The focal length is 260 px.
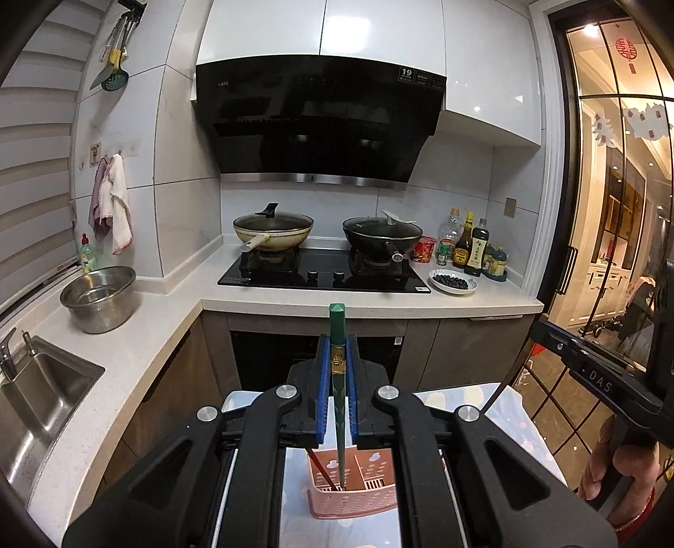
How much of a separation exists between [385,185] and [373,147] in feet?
0.699

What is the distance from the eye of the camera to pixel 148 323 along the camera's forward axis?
567 mm

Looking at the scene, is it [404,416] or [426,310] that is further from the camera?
[426,310]

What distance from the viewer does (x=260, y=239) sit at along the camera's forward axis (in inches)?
33.28

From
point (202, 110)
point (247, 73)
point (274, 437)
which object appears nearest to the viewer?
point (274, 437)

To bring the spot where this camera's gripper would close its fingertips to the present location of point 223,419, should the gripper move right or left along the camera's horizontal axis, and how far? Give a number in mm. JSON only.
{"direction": "left", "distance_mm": 34}

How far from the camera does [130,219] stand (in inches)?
24.39

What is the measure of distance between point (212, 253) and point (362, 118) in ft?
2.869

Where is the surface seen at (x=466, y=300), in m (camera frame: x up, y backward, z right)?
(-0.098, -0.863, 0.475)

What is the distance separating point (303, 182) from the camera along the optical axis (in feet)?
3.899

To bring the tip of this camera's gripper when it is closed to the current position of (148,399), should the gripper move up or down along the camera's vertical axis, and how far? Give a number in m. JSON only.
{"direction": "down", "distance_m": 0.242}

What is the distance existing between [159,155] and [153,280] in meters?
0.406

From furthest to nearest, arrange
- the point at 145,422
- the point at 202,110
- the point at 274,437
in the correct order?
1. the point at 202,110
2. the point at 145,422
3. the point at 274,437

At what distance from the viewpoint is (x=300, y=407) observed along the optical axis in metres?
0.074

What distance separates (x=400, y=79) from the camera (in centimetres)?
67.9

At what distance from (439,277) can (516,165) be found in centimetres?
74.1

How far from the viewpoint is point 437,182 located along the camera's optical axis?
1225mm

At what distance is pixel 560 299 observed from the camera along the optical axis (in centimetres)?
138.9

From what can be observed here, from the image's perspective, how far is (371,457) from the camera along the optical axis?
11.28 inches

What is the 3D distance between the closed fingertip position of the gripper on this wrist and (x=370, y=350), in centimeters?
77.8

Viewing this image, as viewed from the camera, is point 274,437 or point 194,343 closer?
point 274,437

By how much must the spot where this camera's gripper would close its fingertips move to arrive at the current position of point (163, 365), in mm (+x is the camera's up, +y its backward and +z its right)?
(-190, -370, -426)

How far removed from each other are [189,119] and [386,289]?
38.13 inches

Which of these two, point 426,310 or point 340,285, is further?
point 340,285

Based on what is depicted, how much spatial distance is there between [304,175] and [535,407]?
64.62 inches

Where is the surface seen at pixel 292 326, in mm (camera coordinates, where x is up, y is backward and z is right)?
(-170, -804, -144)

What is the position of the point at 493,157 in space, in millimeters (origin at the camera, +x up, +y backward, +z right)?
(659, -1172, 888)
